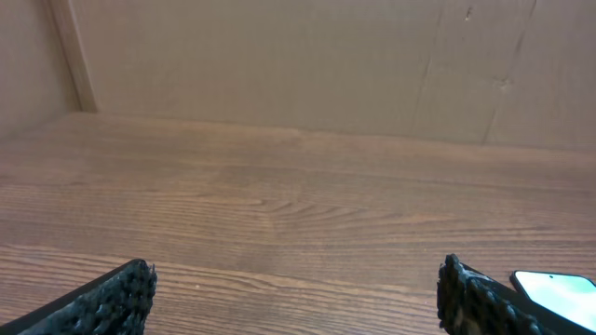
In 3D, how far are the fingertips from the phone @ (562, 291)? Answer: 332 millimeters.
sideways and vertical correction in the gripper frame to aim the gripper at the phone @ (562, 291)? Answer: Right 255 millimeters, down 162 millimeters.
